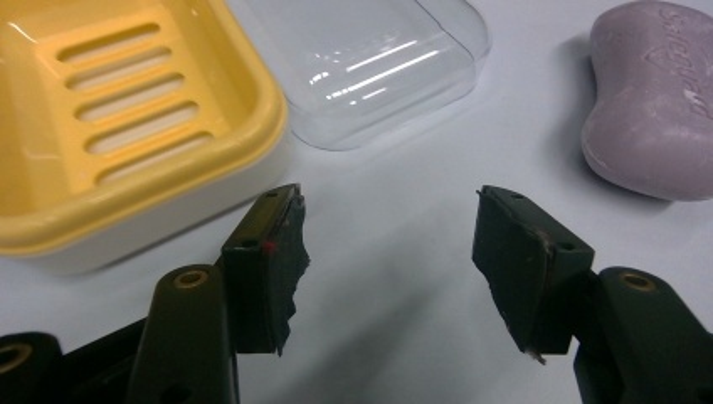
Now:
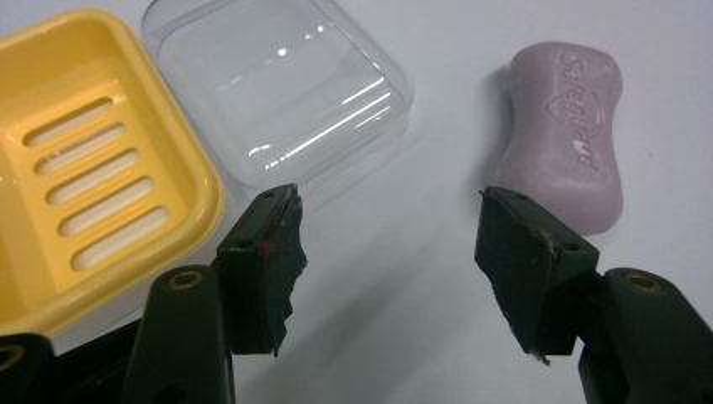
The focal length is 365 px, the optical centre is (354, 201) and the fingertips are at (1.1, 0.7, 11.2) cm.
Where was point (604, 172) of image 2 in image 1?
out of view
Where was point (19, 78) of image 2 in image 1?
out of view
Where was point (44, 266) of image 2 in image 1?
[64, 180]
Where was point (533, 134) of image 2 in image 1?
[633, 83]
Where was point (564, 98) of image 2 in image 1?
[667, 49]
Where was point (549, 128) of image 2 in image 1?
[653, 76]
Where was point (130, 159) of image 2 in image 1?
[174, 83]
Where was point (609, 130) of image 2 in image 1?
out of view
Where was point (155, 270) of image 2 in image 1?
[187, 186]
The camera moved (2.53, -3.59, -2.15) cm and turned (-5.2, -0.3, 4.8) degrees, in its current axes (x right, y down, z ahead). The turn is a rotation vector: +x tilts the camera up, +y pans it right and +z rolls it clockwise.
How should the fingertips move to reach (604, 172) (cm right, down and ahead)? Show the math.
Match in image 1: out of view, so can't triangulate
Depth ≈ 13.9 cm
Right of the camera = (x - centre x) × depth / focal length = (604 - 354) × 13.9 / 365 = 9.5 cm
Down from the camera = (y - centre y) × depth / focal length = (172 - 201) × 13.9 / 365 = -1.1 cm
From the fingertips = (right, down, depth) - fingertips = (9.5, -1.1, 13.9) - (1.1, 0.7, 11.2) = (8.4, -1.8, 2.7) cm
Between the fingers? no
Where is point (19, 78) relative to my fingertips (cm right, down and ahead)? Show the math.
Match in image 1: out of view, so can't triangulate
Depth ≈ 16.4 cm
Right of the camera ≈ -15.2 cm
Down from the camera ≈ -5.6 cm
From the fingertips = (right, down, depth) - fingertips = (-15.2, -5.6, 16.4) - (1.1, 0.7, 11.2) = (-16.3, -6.3, 5.2) cm
Between the fingers? no
